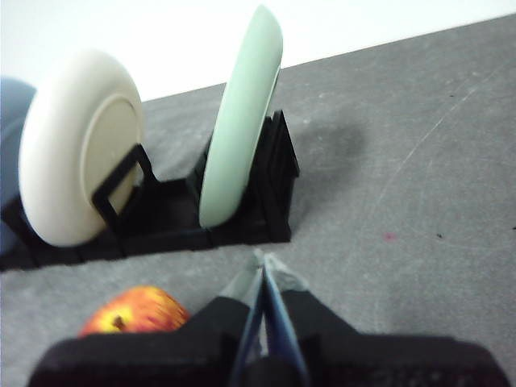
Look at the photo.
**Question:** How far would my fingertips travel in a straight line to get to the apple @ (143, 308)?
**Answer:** 12.8 cm, roughly.

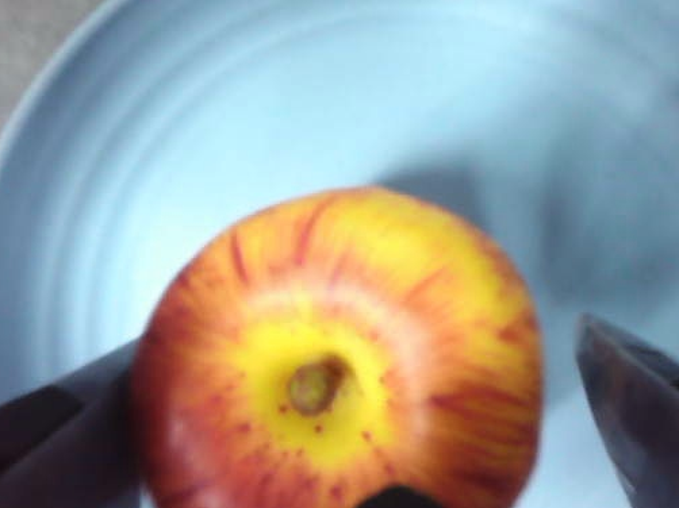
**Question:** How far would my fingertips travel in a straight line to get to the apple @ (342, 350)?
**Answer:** 5.0 cm, roughly.

